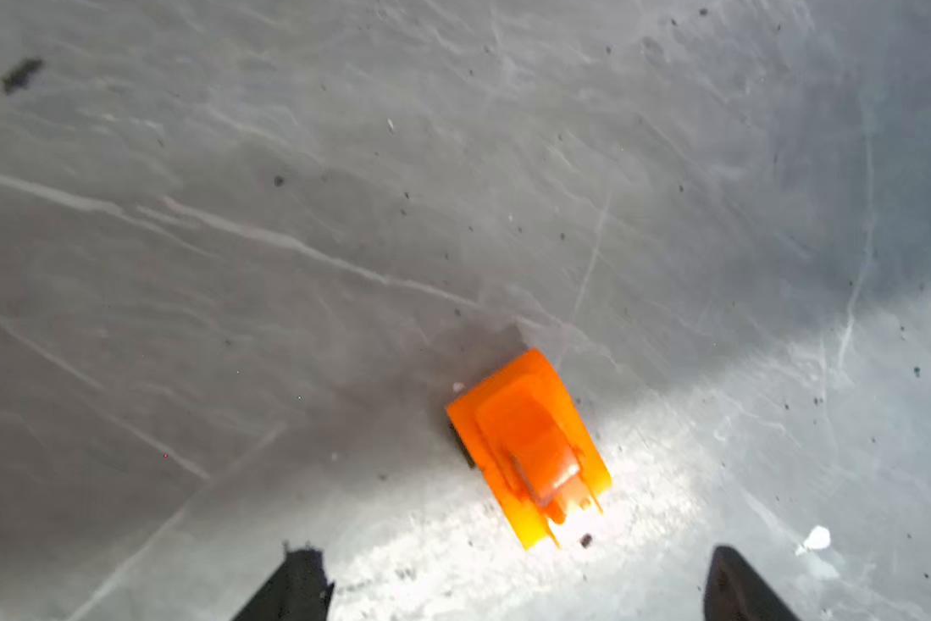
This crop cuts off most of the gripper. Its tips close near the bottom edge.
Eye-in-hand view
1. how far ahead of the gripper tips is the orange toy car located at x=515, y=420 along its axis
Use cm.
Roughly 4.9 cm
